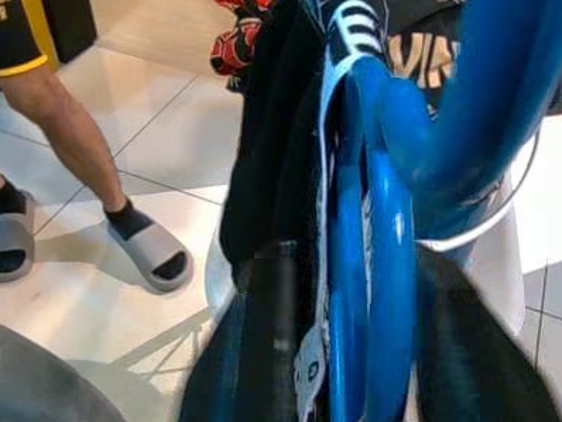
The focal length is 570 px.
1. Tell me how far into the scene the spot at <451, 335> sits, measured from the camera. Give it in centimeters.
Roughly 7.7 centimeters
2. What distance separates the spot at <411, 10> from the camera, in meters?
Roughly 0.528 meters
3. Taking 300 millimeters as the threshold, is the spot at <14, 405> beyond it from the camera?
Yes
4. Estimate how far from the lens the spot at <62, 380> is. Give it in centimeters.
Roughly 47.7 centimeters
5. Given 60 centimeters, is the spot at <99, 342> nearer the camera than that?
No
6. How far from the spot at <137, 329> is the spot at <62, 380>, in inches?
Roughly 25.0 inches
